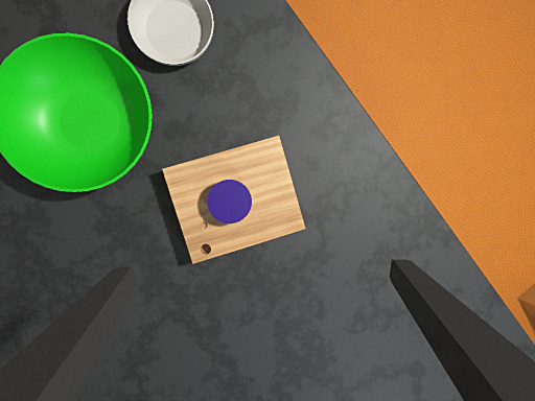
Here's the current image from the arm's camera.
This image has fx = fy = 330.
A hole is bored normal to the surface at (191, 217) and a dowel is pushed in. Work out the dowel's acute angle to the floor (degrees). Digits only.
90

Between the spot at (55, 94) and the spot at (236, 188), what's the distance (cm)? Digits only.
24.4

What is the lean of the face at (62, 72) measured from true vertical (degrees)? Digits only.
46

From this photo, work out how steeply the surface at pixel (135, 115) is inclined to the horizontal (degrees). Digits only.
42

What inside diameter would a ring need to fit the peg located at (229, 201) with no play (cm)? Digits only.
5.1

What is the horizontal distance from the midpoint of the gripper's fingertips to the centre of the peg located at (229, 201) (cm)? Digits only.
1.3

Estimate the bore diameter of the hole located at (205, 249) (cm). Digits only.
1.3

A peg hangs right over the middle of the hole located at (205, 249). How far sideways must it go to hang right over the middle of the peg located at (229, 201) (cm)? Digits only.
6.6

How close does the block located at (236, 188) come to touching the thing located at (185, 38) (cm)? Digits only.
11.1

